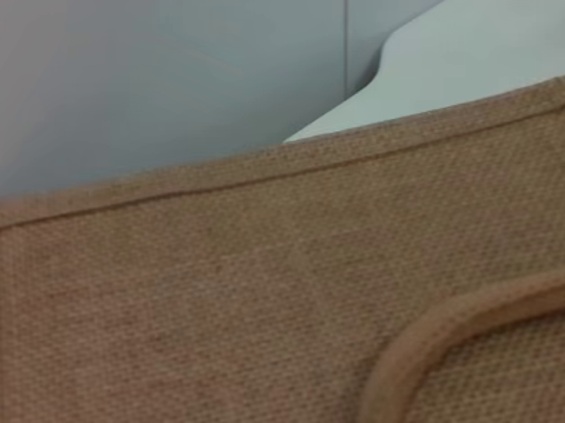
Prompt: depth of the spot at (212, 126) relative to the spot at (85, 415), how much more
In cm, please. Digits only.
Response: 13.4

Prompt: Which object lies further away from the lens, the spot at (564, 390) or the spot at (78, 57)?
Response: spot at (78, 57)

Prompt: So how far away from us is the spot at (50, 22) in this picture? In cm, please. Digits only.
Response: 29.3

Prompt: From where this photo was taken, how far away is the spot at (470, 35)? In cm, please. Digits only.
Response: 46.6

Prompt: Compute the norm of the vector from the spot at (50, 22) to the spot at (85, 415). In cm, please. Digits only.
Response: 13.6

